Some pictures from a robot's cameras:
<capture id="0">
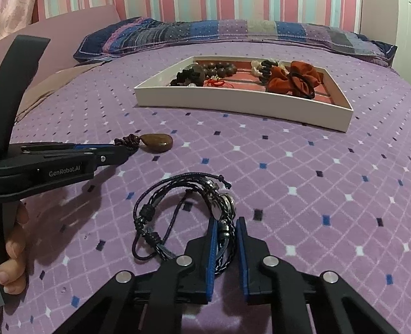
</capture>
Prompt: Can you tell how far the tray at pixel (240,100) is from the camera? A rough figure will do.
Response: 246 mm

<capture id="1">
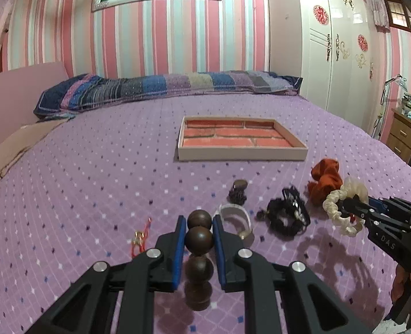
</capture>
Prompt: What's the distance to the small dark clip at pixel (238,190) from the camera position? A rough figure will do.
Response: 293 mm

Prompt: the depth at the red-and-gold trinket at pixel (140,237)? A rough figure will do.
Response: 221 mm

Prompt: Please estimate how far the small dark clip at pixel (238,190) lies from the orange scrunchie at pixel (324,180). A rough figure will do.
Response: 149 mm

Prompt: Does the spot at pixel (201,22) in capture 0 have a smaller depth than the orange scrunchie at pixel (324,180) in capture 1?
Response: no

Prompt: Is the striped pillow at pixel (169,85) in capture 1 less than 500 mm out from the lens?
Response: no

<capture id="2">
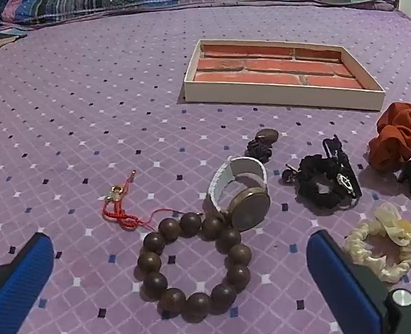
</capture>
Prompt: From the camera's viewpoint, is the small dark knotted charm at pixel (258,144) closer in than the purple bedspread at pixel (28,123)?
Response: yes

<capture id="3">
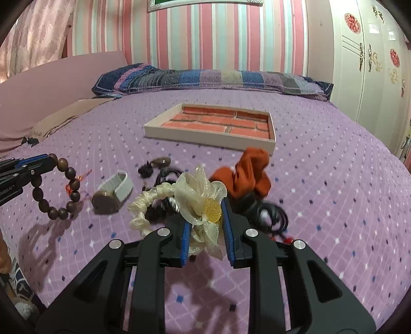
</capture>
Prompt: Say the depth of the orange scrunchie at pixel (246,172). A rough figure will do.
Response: 173 mm

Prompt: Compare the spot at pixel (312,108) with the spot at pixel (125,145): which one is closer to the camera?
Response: the spot at pixel (125,145)

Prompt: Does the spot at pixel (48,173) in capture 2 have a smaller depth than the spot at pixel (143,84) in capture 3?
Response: yes

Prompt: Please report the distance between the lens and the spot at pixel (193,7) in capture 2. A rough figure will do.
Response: 1147 mm

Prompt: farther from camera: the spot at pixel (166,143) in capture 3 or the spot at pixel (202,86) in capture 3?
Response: the spot at pixel (202,86) in capture 3

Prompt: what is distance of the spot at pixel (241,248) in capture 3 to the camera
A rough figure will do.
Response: 67 mm

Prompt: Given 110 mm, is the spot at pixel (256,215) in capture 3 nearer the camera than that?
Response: no

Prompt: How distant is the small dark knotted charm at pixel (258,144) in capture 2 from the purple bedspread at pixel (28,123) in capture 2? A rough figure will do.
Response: 364 mm

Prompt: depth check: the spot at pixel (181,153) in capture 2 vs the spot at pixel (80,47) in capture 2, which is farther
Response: the spot at pixel (80,47) in capture 2

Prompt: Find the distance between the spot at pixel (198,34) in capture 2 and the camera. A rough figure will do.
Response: 793 mm

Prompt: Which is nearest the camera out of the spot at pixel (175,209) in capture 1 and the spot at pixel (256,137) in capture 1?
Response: the spot at pixel (175,209) in capture 1

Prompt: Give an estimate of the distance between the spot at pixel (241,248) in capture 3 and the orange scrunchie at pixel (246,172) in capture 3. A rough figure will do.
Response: 114 mm

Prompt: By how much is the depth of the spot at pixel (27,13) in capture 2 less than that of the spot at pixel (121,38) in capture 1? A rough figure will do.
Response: 188 mm

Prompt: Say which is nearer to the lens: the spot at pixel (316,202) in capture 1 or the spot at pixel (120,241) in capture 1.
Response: the spot at pixel (120,241) in capture 1

